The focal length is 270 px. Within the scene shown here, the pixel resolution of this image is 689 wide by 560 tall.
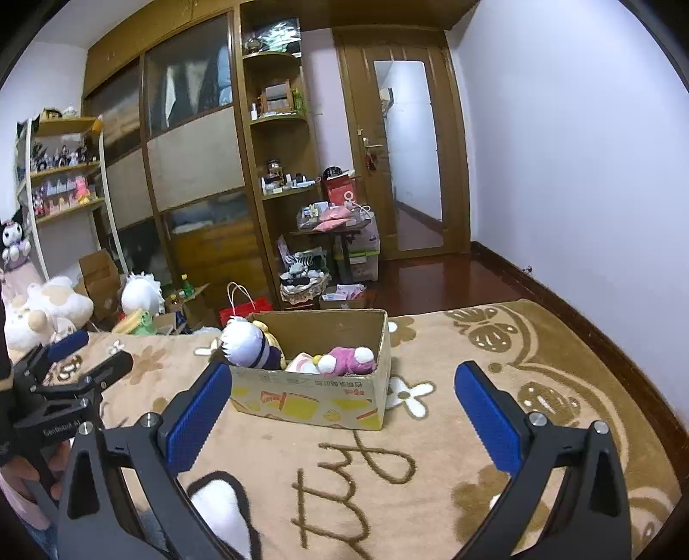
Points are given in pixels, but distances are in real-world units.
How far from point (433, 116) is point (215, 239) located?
72.46 inches

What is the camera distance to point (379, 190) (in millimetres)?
1922

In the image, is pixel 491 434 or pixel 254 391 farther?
pixel 254 391

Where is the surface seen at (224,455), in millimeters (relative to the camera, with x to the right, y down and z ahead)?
(-173, 248, 301)

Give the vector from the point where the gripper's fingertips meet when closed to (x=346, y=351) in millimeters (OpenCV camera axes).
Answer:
(3, 41, 178)

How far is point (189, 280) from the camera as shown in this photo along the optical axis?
1.59 metres

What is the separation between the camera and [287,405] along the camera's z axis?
1.106 ft

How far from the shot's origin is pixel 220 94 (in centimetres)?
109.9

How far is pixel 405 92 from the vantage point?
163.2cm

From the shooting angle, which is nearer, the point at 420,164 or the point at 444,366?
the point at 444,366

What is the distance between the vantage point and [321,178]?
5.654 ft

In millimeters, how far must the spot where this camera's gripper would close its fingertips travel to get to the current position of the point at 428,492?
238

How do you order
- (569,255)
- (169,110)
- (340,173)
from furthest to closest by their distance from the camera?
(340,173), (169,110), (569,255)

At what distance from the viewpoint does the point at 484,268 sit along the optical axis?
186.6 centimetres

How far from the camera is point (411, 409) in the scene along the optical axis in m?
0.34

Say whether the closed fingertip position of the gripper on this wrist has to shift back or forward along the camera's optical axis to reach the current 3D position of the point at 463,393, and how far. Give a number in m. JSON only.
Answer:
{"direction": "back", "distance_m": 0.034}

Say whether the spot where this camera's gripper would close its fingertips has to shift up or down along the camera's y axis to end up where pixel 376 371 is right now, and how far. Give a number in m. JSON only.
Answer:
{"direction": "down", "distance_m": 0.060}

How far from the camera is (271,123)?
1.26 metres

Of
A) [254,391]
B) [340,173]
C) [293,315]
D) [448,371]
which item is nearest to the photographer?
[254,391]

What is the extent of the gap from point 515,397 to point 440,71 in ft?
7.51

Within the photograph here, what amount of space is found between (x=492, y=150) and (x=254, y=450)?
6.751ft

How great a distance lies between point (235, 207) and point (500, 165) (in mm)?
1753

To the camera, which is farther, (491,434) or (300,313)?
(300,313)

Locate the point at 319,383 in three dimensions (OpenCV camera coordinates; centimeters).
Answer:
(-2.8, 11.5, 29.8)

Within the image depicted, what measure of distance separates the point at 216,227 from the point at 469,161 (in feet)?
6.42

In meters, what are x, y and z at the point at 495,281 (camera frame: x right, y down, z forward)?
(1.061, -0.027, 1.636)

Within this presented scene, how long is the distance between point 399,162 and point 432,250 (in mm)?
782
